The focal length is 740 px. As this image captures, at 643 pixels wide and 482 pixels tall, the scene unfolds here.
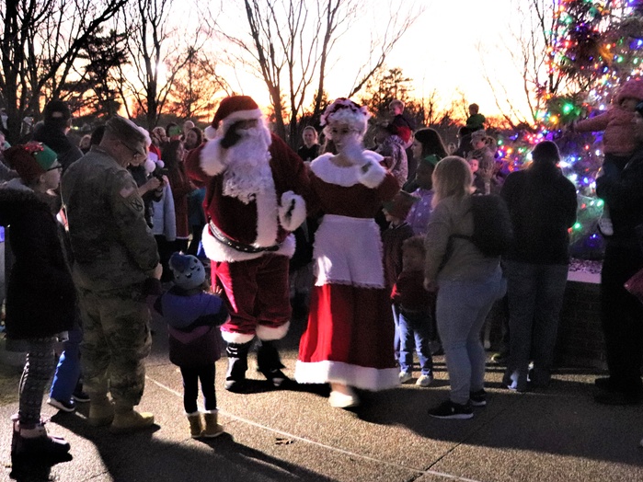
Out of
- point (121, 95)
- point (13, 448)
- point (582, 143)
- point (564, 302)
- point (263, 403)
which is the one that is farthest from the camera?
point (121, 95)

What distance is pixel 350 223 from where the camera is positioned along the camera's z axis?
5.25 m

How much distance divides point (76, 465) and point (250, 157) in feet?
8.00

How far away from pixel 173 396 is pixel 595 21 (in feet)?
23.3

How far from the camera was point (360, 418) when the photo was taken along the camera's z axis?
5.02 metres

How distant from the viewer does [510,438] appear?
4615mm

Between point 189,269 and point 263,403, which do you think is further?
point 263,403

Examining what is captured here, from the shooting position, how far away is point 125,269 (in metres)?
4.42

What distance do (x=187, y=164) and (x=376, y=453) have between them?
261 centimetres

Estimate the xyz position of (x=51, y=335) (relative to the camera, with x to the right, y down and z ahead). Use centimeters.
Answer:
(-151, 53, 417)

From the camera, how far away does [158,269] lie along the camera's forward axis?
4.58 meters

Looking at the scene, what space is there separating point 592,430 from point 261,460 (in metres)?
2.13

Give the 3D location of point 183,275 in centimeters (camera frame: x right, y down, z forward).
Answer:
(-80, 20, 430)

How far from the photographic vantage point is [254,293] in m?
5.70

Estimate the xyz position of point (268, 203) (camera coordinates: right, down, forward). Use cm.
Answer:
(-40, -28, 553)

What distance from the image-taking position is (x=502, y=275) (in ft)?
18.3

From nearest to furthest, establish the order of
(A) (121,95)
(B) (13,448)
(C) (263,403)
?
(B) (13,448) < (C) (263,403) < (A) (121,95)

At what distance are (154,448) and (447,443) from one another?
177 cm

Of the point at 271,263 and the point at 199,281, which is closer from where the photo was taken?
the point at 199,281

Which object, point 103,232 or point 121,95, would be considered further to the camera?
point 121,95

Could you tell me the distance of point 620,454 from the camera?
4318 millimetres

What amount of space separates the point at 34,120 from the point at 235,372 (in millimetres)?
8101

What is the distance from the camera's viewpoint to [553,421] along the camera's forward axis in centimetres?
492
